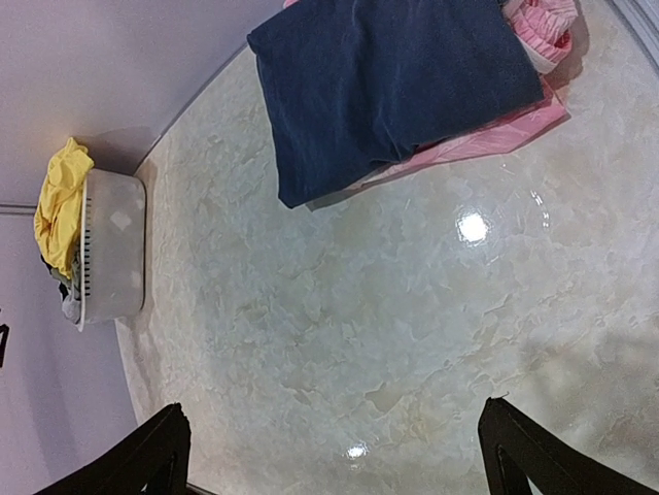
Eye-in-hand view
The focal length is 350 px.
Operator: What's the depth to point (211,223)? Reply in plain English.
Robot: From the lens, point (211,223) is about 505 mm away.
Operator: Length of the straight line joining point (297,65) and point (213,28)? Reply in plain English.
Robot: The straight-line distance between point (297,65) and point (213,28) is 221 mm.
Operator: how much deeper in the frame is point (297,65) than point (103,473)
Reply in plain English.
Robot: In this image, point (297,65) is behind point (103,473) by roughly 285 mm.
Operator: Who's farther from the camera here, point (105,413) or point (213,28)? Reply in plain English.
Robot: Comparing how far point (105,413) and point (213,28) are from the camera, the farther is point (105,413).
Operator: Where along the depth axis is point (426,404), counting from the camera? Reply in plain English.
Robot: The distance between the camera and point (426,404) comes out to 298 mm.
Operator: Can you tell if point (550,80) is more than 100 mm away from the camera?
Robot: yep
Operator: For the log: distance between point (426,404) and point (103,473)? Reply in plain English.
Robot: The actual distance between point (426,404) and point (103,473) is close to 297 mm.
